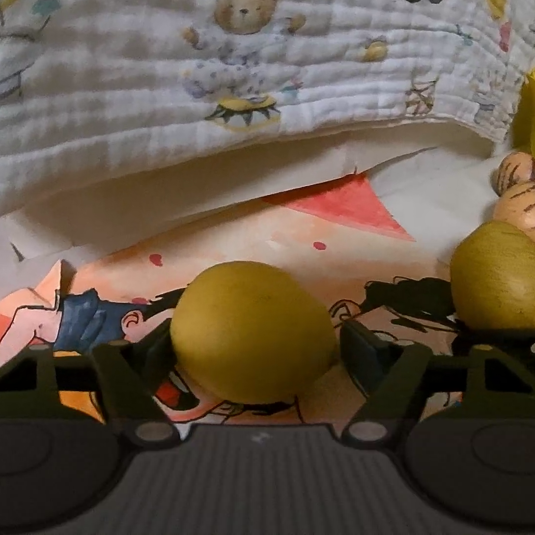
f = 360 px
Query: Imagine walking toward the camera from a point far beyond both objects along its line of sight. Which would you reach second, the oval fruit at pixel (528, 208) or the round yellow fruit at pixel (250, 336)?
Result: the round yellow fruit
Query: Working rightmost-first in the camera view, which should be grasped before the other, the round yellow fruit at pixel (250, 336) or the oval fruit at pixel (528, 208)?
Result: the oval fruit
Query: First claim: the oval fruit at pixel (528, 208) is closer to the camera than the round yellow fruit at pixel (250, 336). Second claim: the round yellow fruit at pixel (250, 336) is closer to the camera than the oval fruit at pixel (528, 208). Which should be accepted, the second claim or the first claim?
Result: the second claim
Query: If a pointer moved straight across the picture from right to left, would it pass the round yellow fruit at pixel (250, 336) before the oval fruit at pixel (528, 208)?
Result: no
